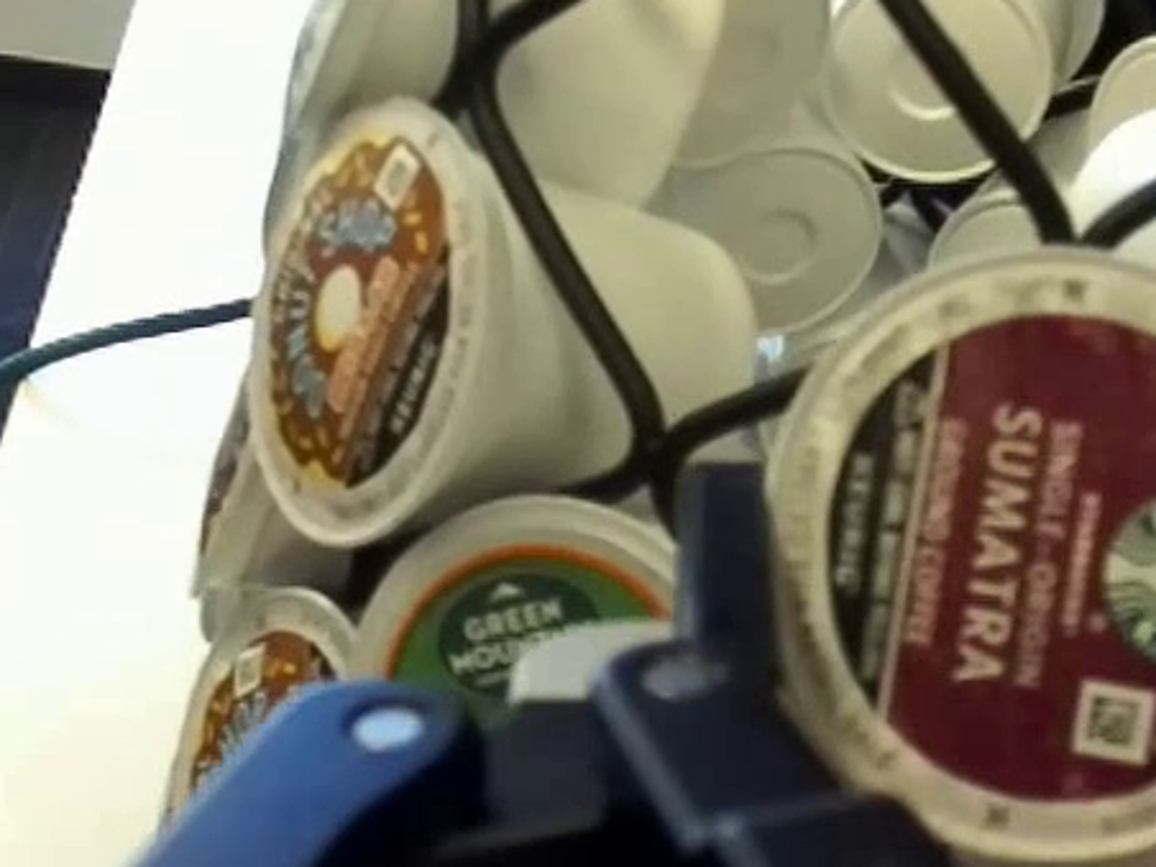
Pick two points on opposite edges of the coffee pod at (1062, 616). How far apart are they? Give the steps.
Real size: about 5.0 cm
Edges: (1033, 252), (1082, 861)
Size in the image = sqrt((1082 - 1033)^2 + (861 - 252)^2) = 611 px
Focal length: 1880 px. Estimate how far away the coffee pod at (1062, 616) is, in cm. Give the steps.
Depth = focal length * real size / size in the image = 1880 * 5.0 / 611 = 15.4 cm
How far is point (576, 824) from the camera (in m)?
0.116
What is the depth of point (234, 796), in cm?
11.0
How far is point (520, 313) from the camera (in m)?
0.195
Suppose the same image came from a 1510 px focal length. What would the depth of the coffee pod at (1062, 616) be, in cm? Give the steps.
Depth = focal length * real size / size in the image = 1510 * 5.0 / 611 = 12.4 cm
